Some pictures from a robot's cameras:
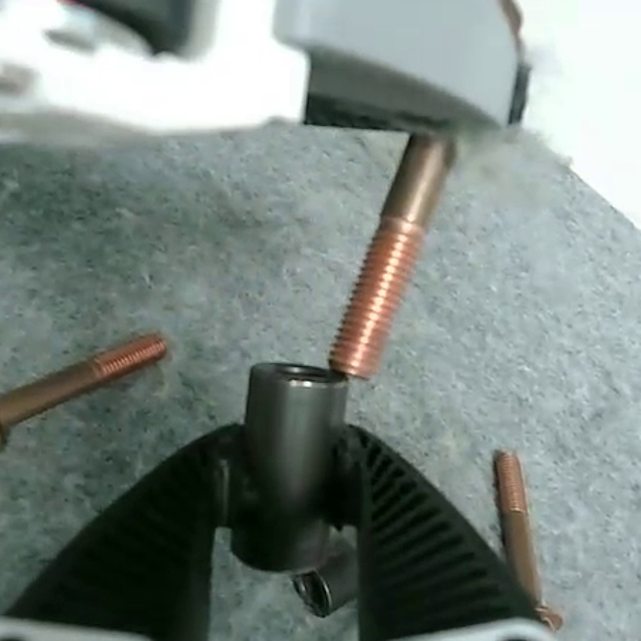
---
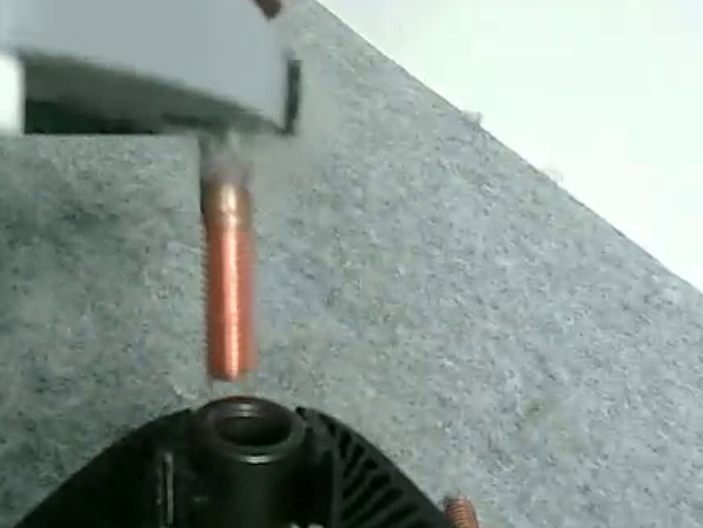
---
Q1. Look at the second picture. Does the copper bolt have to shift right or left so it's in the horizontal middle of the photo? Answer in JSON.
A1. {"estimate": "right"}

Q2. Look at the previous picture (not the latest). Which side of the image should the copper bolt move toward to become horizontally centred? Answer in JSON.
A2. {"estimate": "left"}

